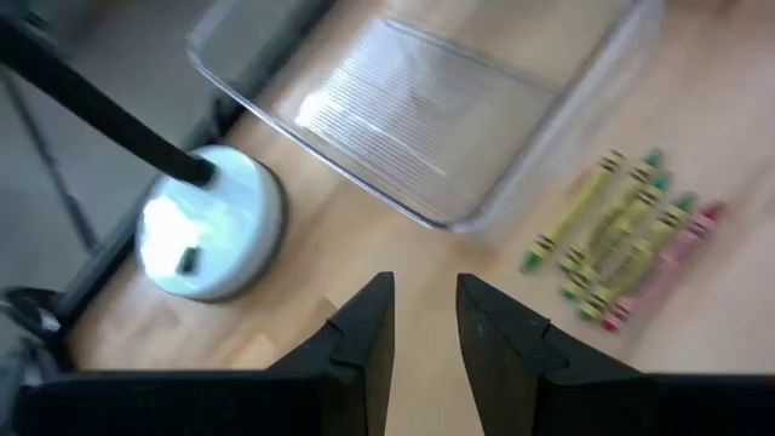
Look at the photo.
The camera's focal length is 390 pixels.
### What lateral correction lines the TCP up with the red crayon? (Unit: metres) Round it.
0.15 metres to the right

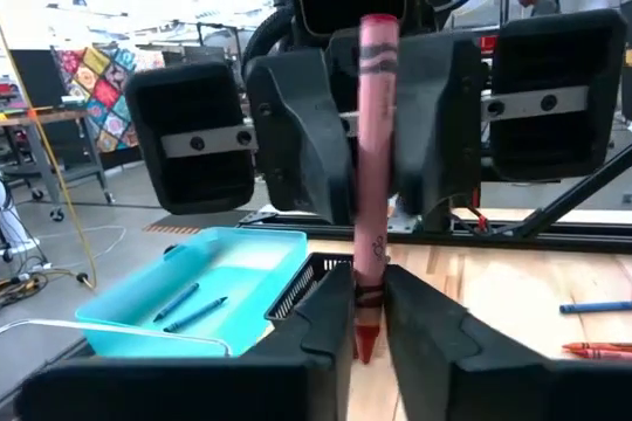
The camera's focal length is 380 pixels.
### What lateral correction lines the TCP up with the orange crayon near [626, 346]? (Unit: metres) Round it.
0.28 metres to the right

